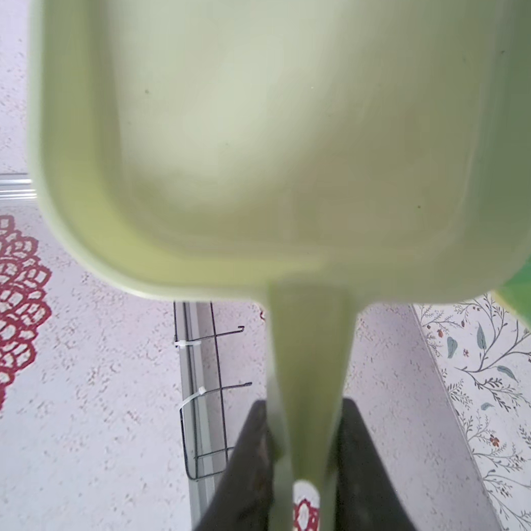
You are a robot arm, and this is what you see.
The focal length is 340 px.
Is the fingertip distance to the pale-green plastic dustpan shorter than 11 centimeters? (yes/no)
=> Yes.
